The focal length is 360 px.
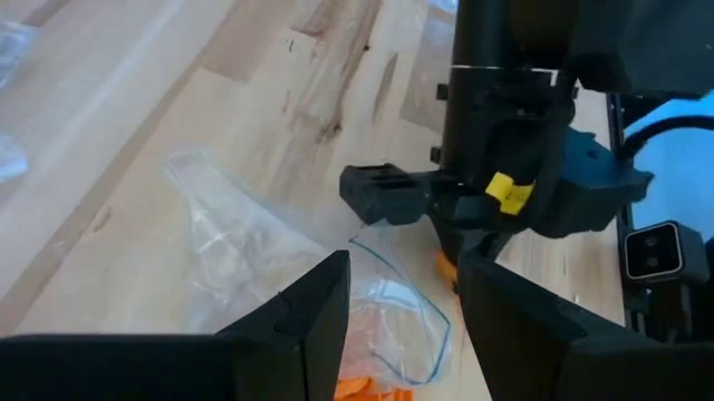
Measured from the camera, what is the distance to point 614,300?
303 mm

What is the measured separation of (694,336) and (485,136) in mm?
235

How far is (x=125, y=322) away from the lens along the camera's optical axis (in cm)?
21.2

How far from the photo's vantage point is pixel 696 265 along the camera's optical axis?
0.891ft

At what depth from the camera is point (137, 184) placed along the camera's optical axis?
0.811 ft

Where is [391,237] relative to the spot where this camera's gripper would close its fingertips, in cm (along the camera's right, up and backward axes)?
(1.3, -0.7, -16.7)

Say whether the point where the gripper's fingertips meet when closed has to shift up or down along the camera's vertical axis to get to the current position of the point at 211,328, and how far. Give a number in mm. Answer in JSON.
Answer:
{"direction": "down", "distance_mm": 58}

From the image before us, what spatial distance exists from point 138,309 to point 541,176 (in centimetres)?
23.9

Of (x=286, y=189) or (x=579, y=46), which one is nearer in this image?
(x=579, y=46)

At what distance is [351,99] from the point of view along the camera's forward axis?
325 millimetres

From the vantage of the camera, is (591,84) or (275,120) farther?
(275,120)

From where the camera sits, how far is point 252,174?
271mm

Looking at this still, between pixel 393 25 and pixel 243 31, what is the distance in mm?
155

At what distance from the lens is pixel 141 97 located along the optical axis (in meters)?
0.275

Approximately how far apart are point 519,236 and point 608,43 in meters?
0.209

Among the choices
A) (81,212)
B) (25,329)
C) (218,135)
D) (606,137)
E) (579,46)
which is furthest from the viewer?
(606,137)

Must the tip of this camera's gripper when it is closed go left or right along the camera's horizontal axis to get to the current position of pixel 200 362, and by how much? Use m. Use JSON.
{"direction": "left", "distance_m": 0.026}

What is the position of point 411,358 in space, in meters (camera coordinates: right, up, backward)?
(0.034, -0.104, -0.243)

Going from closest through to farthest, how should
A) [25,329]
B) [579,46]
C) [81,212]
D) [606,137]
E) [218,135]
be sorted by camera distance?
1. [579,46]
2. [25,329]
3. [81,212]
4. [218,135]
5. [606,137]

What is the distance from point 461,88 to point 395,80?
0.163m

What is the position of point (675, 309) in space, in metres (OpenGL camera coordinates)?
(0.243, -0.081, -0.276)

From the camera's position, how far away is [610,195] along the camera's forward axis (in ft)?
0.550

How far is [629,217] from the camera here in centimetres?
34.7

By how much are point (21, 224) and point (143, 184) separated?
70mm

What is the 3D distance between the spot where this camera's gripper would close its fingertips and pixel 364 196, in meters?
0.081

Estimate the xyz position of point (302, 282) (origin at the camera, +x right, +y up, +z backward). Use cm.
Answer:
(-1.3, -1.7, -8.0)

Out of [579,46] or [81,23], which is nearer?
[579,46]
